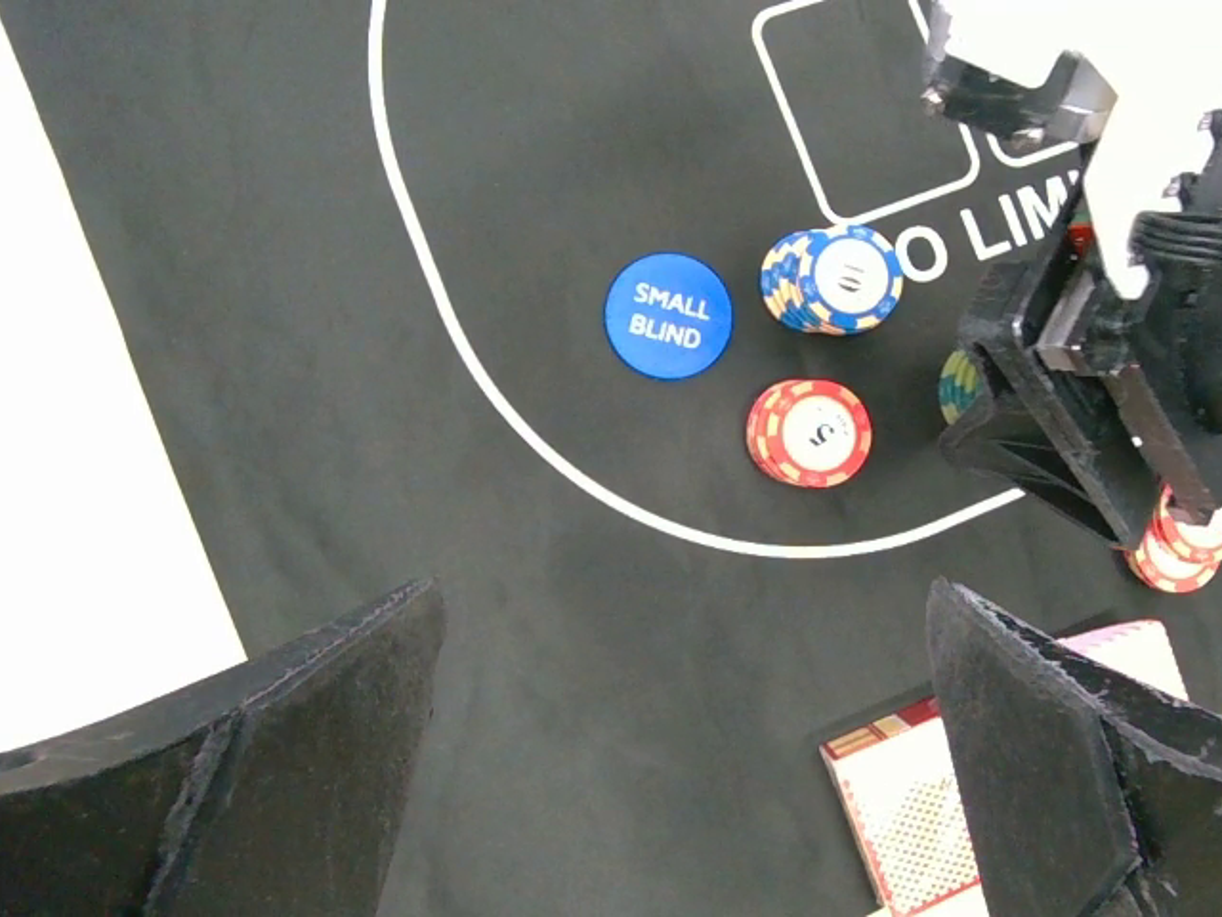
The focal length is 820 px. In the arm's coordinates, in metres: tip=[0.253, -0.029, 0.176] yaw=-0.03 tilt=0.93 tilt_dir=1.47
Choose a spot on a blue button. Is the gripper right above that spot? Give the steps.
Blue button: at (667, 304)
Going straight down, the gripper lands at: (657, 567)
Offset right in the picture ~ 0.001 m
Offset up in the picture ~ 0.100 m
Picture right, in the arm's axes = (cos(yaw), sin(yaw)) = (cos(-0.03), sin(-0.03)) = (1.000, -0.030)
Picture up, in the arm's axes = (-sin(yaw), cos(yaw)) = (0.030, 1.000)
Move = offset right * picture right + offset up * picture up = 0.001 * (1.000, -0.030) + 0.100 * (0.030, 1.000) = (0.004, 0.100) m
New position = tip + move = (0.253, -0.029) + (0.004, 0.100) = (0.257, 0.071) m
Length of the move = sqrt(0.004**2 + 0.100**2) = 0.100 m
Lined up (within 0.02 m)? 0.100 >= 0.02, so no
